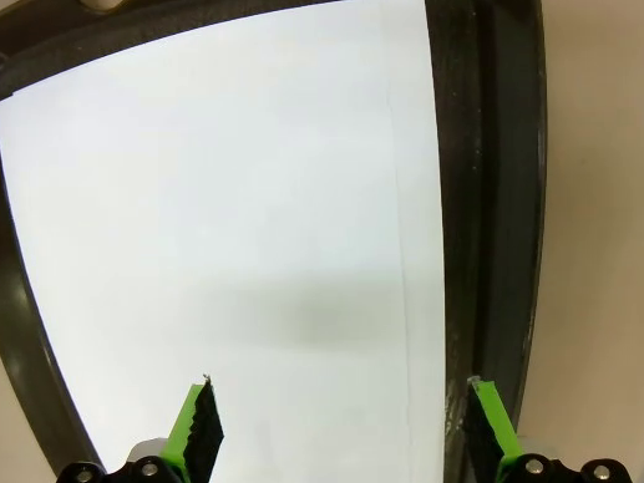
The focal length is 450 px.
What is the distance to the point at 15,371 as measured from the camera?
22.8 cm

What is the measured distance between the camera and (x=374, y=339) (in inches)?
7.39

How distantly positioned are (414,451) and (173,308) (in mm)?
136

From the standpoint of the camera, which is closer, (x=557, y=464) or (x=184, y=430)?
(x=557, y=464)

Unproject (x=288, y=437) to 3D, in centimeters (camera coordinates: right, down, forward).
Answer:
(-1.8, 10.0, 21.5)

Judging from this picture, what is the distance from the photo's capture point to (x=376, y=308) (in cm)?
18.3

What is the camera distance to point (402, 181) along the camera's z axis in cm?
16.6

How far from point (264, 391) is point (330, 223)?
9.1 cm

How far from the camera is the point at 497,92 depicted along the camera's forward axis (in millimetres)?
147

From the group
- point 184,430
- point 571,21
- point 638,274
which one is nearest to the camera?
point 184,430

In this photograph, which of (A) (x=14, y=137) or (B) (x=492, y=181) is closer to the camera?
(B) (x=492, y=181)

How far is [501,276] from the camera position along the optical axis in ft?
0.538

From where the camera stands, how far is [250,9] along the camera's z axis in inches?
6.18

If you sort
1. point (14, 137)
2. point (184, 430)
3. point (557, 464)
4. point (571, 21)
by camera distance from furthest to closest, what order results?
point (14, 137), point (571, 21), point (184, 430), point (557, 464)

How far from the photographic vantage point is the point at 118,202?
194mm

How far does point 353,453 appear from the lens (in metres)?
0.210

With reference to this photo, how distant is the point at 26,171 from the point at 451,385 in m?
0.236

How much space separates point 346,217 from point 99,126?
0.396ft

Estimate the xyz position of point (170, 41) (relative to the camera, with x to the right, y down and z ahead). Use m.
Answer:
(-0.063, -0.083, 0.167)

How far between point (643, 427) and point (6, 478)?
1.768 feet

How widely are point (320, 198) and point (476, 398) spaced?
0.095 m

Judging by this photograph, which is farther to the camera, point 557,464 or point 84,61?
point 84,61

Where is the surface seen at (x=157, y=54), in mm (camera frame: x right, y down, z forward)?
(-69, -79, 170)
